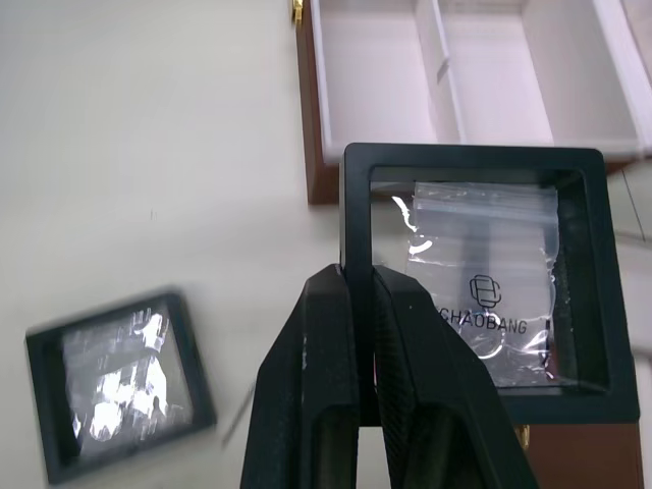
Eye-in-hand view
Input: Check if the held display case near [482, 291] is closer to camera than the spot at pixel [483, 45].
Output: yes
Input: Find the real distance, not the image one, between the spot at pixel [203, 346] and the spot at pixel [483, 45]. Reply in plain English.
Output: 24.8 centimeters
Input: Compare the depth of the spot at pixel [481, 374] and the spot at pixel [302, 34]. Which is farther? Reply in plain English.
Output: The farther one is the spot at pixel [302, 34].
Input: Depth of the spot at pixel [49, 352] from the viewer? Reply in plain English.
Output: The camera is 17.4 centimeters from the spot at pixel [49, 352].
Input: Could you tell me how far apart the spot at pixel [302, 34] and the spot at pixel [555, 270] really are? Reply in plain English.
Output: Somewhere around 17.5 centimeters.
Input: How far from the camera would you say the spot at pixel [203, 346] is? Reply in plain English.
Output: 19.0 centimeters or so.
